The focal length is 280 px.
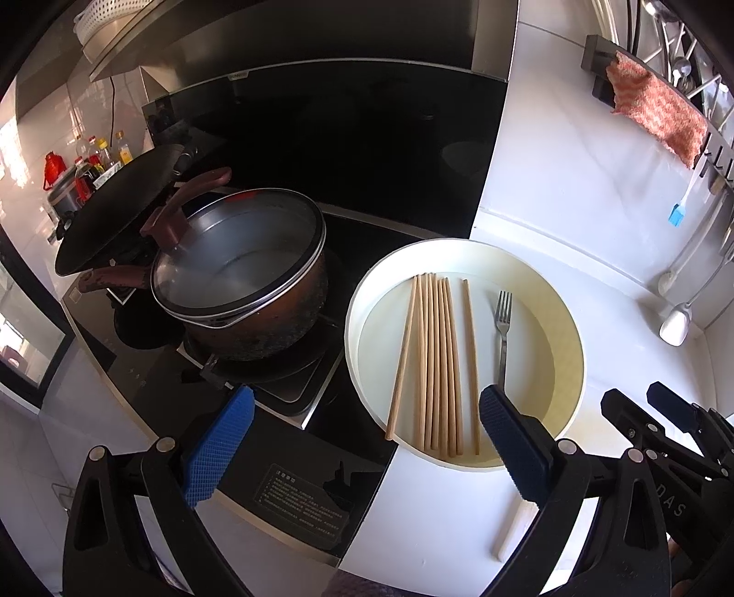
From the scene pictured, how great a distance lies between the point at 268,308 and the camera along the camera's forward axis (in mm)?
219

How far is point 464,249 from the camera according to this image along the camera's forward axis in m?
0.363

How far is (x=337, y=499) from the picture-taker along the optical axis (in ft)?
0.819

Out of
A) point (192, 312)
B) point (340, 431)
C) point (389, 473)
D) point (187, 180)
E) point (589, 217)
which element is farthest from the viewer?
point (187, 180)

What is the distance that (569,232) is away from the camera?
0.411 meters

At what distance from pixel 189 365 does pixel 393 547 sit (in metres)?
0.347

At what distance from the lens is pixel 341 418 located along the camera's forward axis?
304 mm

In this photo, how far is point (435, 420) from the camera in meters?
0.273

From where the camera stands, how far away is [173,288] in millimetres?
245

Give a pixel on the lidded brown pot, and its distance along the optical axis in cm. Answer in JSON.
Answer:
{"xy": [248, 312], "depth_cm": 20.3}

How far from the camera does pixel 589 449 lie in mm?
246

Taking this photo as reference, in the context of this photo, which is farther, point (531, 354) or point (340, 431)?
point (531, 354)

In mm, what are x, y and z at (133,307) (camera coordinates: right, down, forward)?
(-437, 2, 392)

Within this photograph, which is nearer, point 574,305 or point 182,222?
point 182,222

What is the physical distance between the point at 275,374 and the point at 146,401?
229 mm

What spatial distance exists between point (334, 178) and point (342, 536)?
20.91 inches

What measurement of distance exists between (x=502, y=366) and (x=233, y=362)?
31.3 cm

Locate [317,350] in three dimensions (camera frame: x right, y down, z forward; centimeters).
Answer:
(-5.4, 4.7, 29.9)
